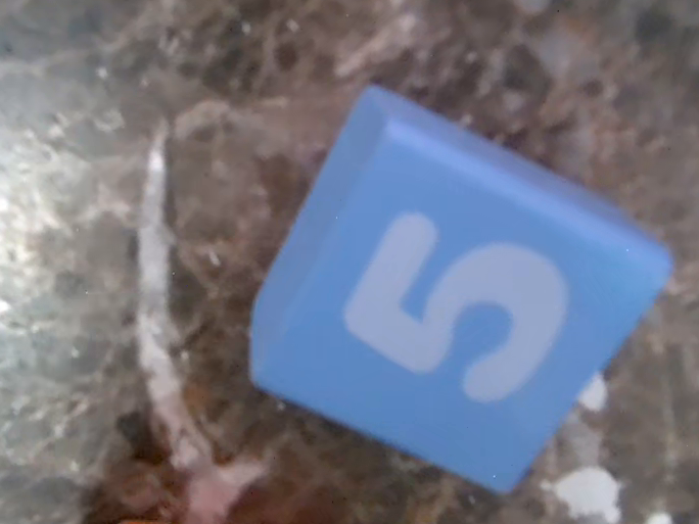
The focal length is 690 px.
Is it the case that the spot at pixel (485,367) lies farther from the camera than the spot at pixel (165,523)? no
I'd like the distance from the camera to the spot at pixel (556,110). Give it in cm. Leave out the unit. 7.9
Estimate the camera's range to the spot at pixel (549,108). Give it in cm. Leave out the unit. 7.9
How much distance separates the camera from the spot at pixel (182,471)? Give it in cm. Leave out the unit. 9.5
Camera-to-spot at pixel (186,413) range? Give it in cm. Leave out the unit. 9.1
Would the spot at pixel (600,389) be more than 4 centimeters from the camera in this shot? yes
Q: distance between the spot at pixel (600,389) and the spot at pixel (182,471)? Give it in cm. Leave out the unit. 5.4
